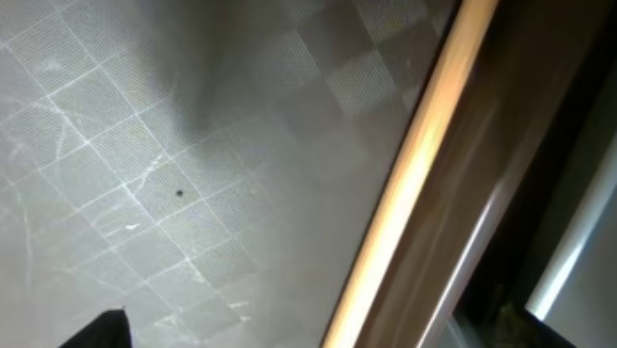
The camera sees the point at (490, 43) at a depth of 11.6 cm.
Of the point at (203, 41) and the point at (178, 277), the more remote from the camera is the point at (178, 277).
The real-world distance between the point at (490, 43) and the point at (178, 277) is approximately 9.0 cm.
